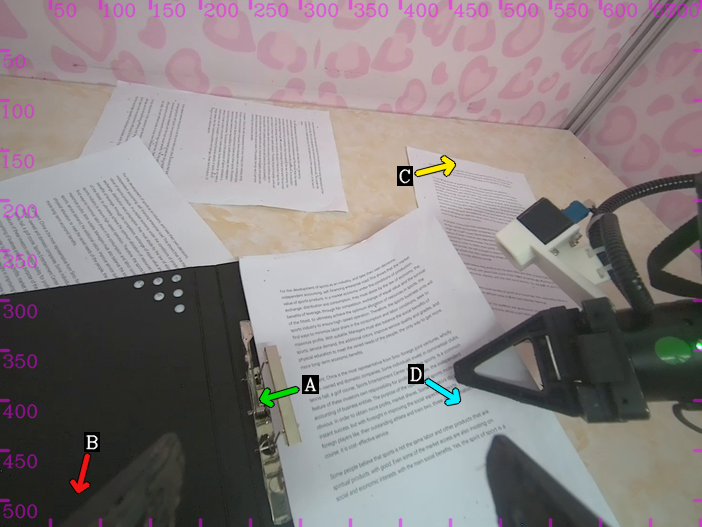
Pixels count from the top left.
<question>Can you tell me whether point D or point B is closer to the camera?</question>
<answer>Point B</answer>
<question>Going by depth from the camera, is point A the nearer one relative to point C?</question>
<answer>Yes</answer>
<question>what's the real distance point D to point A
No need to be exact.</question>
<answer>Around 17 cm</answer>
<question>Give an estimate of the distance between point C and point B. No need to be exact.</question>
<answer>Around 54 cm</answer>
